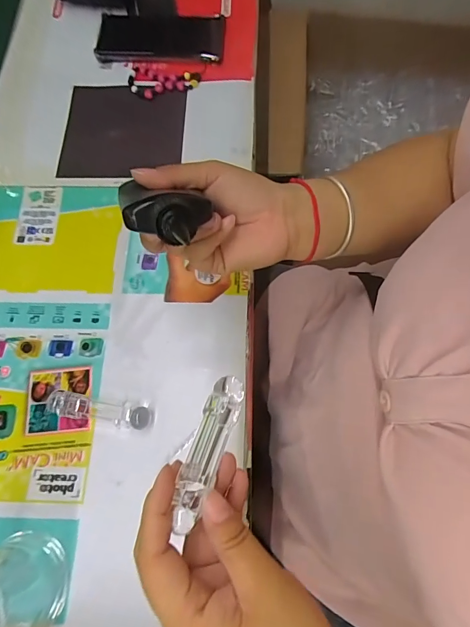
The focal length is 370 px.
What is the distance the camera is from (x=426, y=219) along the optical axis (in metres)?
0.33

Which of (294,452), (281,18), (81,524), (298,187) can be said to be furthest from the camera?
(281,18)

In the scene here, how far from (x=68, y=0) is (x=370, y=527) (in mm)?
728

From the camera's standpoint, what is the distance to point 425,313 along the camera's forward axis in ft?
0.76

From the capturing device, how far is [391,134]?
0.73 meters

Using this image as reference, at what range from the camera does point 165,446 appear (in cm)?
34.9

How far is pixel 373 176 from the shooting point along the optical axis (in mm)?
299

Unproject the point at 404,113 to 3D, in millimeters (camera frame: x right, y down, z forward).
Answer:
(341, -401, 747)

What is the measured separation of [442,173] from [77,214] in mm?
376

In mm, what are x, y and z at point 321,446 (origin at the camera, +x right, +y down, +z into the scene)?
(83, 129, 359)

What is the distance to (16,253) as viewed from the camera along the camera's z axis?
0.42m

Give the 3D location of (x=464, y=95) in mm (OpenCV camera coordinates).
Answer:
(470, -444, 758)

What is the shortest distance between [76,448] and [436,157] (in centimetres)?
41.7

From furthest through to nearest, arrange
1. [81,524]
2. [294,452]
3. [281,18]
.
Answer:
[281,18], [294,452], [81,524]

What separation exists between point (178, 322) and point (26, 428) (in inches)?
6.89

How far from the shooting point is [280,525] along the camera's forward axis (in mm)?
435

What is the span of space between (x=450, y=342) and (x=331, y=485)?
0.20 meters

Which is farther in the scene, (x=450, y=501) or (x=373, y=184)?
(x=373, y=184)

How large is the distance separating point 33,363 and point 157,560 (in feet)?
0.88

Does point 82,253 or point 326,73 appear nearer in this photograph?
point 82,253

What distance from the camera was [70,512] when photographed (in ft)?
1.10

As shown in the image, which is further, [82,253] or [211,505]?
[82,253]

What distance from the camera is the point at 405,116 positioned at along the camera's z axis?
74.6 cm
